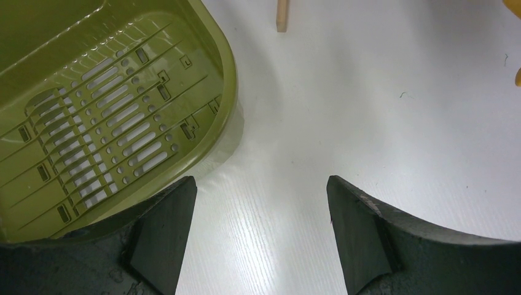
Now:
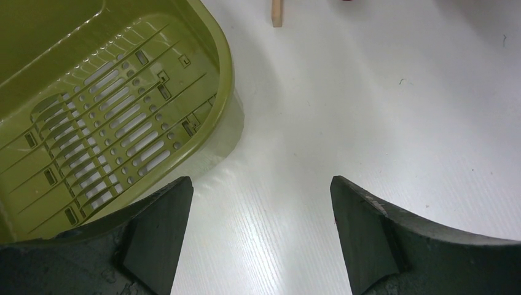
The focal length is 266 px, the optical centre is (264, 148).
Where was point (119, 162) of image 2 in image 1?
[115, 161]
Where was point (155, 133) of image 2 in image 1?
[153, 133]
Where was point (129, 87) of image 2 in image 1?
[128, 85]
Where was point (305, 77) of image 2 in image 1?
[307, 85]
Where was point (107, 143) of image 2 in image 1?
[104, 141]
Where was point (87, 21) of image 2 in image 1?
[88, 16]
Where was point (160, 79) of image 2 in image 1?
[160, 79]
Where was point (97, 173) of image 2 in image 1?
[92, 171]
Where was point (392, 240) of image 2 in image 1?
on the gripper
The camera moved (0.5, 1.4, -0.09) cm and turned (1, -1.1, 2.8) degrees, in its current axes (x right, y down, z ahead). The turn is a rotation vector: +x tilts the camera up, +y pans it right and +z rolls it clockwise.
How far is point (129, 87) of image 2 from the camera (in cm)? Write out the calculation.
Same point in image 1: (128, 85)
Lens distortion: small
Without the rotation = (128, 85) rotated by (-1, 1.1, -2.8) degrees = (132, 97)
Parallax in y = 97 - 87 = 10 px
Pixels from centre = 97 - 148 = -51 px
Depth = (focal length * move down - pixels from centre * move ahead) / parallax = (266 * 1.4 - (-51) * (-0.09)) / 10 = (372.4 - 4.59) / 10 = 367.81 / 10 = 36.8 cm
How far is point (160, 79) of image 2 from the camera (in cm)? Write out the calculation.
Same point in image 1: (160, 79)
Lens distortion: small
Without the rotation = (160, 79) rotated by (-1, 1.1, -2.8) degrees = (163, 89)
Parallax in y = 89 - 79 = 10 px
Pixels from centre = 89 - 148 = -59 px
Depth = (focal length * move down - pixels from centre * move ahead) / parallax = (266 * 1.4 - (-59) * (-0.09)) / 10 = (372.4 - 5.31) / 10 = 367.09 / 10 = 36.7 cm
